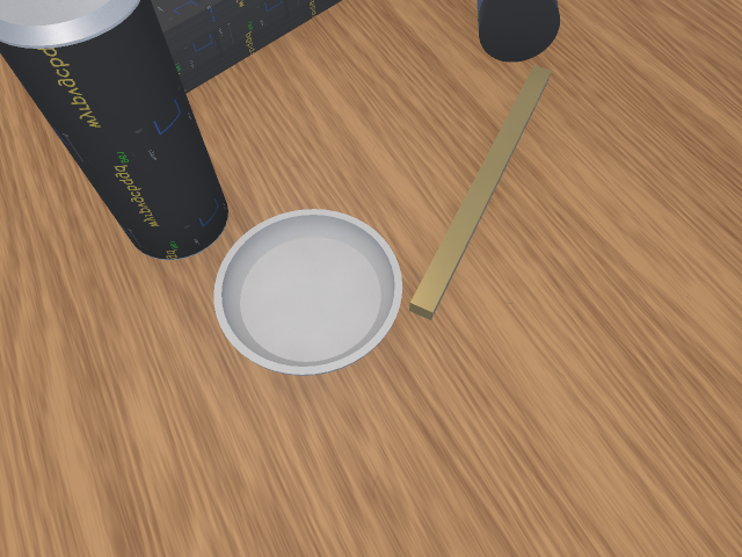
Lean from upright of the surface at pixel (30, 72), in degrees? around 0°
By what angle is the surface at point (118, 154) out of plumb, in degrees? around 0°
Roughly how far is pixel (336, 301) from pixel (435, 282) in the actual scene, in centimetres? around 5 cm
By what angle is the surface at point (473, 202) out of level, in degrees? around 0°
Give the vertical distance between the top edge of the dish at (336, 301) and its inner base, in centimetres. around 1 cm
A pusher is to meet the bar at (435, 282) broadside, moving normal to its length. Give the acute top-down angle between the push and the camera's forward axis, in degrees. around 63°
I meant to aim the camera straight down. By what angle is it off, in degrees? around 30°
